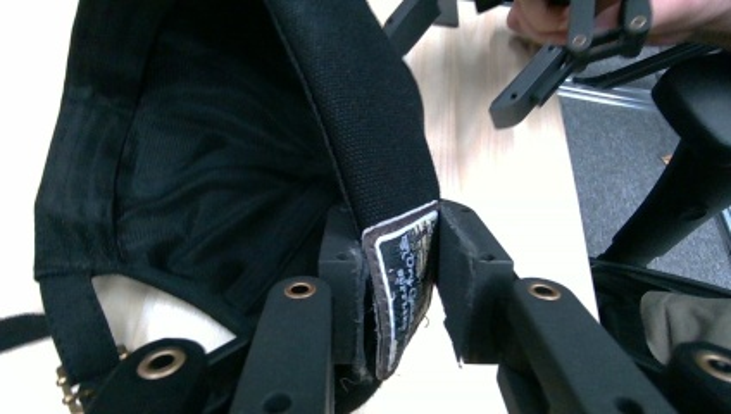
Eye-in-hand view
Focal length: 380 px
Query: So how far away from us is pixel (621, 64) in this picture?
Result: about 131.0 centimetres
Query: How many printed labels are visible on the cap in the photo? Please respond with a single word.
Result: One
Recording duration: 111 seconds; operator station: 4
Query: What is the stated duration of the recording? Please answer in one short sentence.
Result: The stated duration of the recording is 111 seconds.
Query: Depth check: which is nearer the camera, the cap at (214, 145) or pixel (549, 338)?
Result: pixel (549, 338)
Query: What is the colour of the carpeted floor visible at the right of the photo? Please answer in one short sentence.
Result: The carpeted floor is grey.
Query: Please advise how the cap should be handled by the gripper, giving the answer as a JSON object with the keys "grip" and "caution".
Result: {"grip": "Hold the fabric band firmly between the jaws and lift slowly.", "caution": "Avoid pulling on loose threads or crushing the shape of the cap."}
